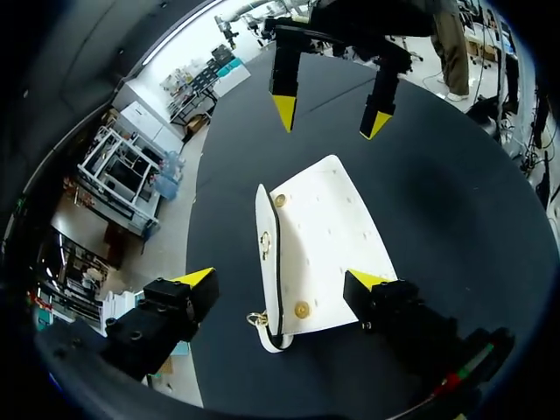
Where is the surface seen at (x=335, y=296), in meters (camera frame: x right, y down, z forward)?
(0.052, 0.082, 0.153)

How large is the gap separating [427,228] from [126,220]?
11.045 feet

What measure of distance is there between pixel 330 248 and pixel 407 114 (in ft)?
1.014

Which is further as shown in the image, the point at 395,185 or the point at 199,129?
the point at 199,129

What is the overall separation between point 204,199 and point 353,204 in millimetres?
421

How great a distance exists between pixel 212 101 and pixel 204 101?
0.228 m

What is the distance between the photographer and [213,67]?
11.579ft

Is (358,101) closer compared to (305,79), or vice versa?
(358,101)

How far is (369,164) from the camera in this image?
0.265 metres

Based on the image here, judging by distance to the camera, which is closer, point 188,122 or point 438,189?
point 438,189

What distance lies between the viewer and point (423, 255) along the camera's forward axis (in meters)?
0.164

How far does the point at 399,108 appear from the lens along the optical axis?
278mm

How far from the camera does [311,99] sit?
46.1cm

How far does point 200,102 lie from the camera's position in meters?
4.168

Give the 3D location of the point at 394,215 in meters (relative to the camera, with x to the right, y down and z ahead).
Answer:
(0.149, 0.010, 0.209)

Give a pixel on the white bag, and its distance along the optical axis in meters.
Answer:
[328,237], 0.187 meters

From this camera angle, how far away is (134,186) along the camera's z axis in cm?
275.0

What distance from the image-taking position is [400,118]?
26.8cm
